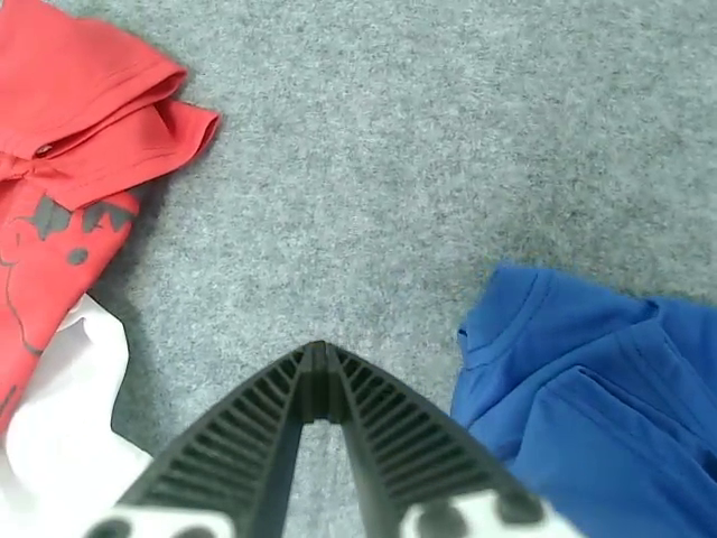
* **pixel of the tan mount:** not found
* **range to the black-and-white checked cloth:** not found
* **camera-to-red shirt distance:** 0.264 meters
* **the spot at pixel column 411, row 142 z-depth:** 0.291 meters
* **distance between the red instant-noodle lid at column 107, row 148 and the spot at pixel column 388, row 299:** red instant-noodle lid not found
